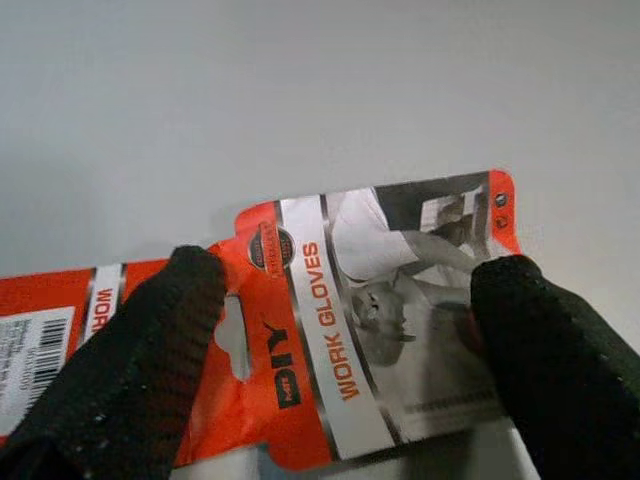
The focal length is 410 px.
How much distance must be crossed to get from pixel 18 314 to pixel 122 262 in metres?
0.026

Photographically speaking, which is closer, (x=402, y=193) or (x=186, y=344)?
(x=186, y=344)

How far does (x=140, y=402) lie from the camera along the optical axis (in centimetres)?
6.0

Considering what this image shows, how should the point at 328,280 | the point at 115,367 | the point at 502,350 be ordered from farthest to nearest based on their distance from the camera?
1. the point at 328,280
2. the point at 502,350
3. the point at 115,367

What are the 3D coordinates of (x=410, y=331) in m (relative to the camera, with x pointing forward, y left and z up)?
(0.106, -0.025, -0.025)

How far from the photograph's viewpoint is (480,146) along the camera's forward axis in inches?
5.71

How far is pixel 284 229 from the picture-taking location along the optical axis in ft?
0.386

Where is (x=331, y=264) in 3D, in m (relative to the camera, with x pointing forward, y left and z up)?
(0.114, -0.005, -0.008)

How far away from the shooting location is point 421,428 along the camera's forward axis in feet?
0.302

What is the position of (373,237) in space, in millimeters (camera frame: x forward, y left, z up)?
(119, -17, 0)

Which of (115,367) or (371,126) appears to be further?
(371,126)

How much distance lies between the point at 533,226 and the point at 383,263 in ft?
0.169

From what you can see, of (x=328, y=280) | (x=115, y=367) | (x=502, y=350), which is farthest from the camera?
(x=328, y=280)

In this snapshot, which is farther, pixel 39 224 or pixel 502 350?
pixel 39 224

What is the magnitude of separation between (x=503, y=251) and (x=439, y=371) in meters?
0.044

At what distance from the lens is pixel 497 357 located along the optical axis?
0.085 meters

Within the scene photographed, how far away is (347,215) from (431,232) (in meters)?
0.026

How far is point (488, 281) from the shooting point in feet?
0.293

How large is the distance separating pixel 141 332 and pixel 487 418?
0.258 feet

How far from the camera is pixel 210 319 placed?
8.6 centimetres

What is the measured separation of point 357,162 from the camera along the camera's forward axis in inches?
5.44

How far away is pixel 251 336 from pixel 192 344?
28mm

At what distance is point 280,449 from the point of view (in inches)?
3.50
